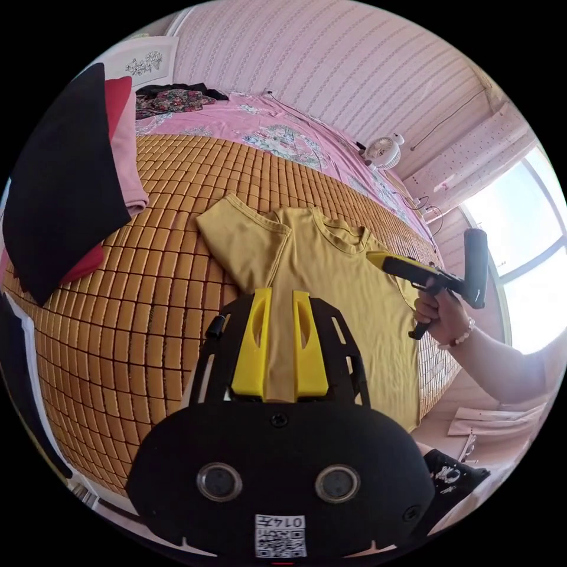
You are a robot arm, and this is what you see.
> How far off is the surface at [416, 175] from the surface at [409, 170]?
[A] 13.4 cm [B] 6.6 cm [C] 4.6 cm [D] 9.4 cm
[D] 9.4 cm
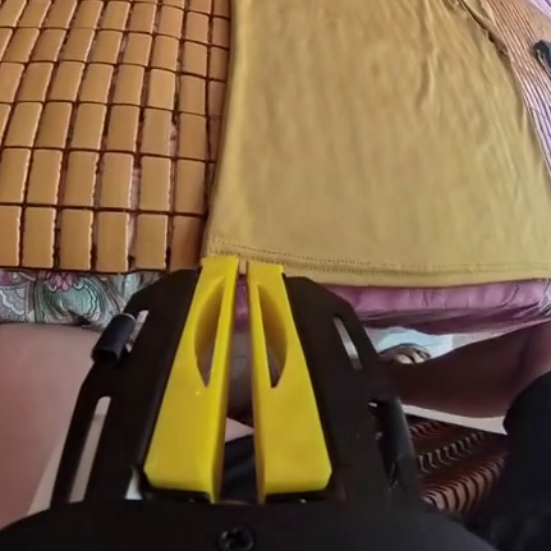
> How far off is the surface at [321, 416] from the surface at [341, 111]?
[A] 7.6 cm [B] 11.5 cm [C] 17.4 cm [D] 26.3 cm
[D] 26.3 cm
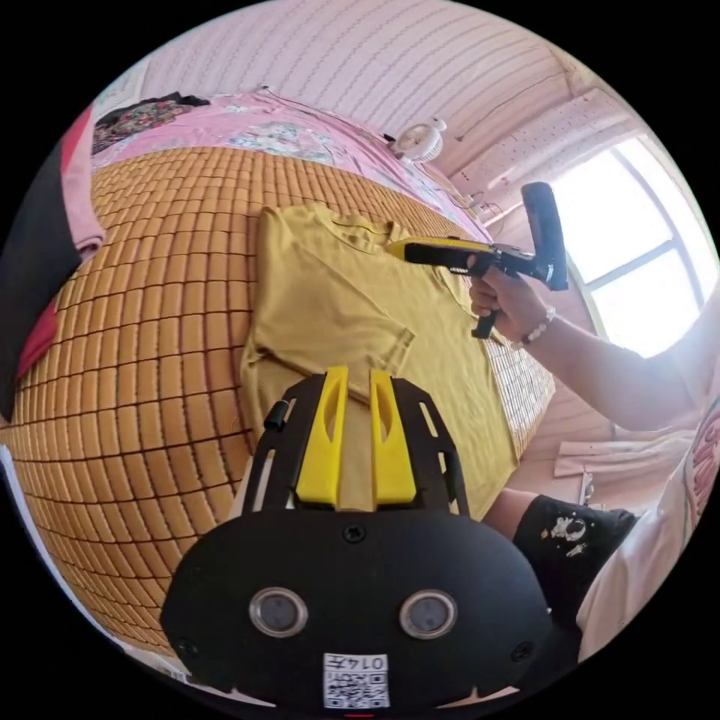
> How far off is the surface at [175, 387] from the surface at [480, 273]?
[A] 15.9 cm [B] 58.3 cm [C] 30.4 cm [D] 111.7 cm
[C] 30.4 cm
